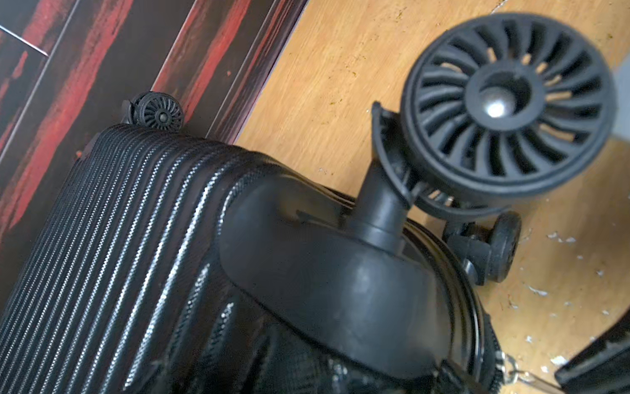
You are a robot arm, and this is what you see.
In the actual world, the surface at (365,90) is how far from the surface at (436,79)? 300mm.
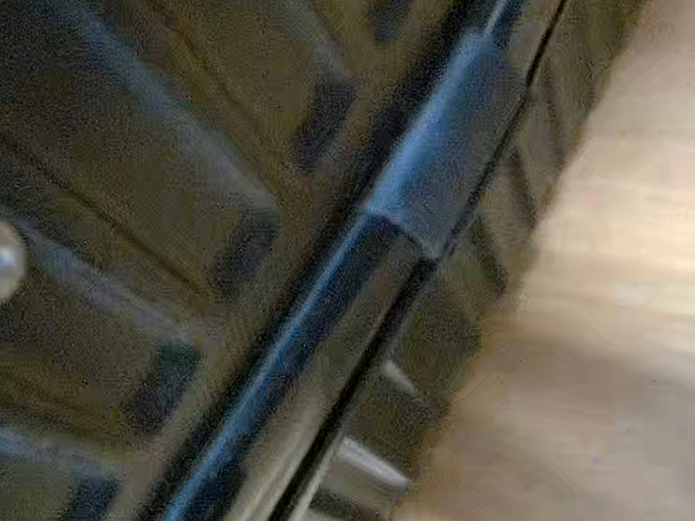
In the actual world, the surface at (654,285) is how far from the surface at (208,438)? 155mm.
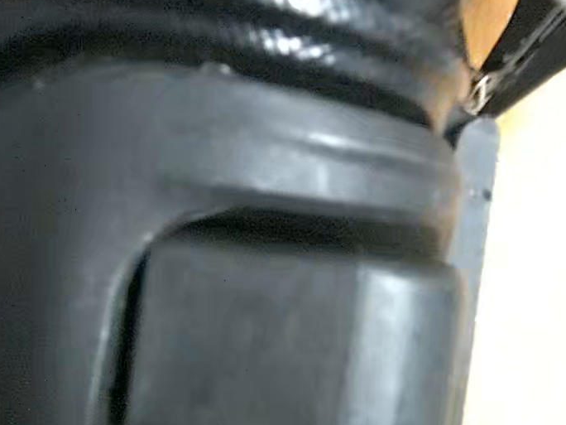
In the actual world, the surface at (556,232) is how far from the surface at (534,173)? 29mm.
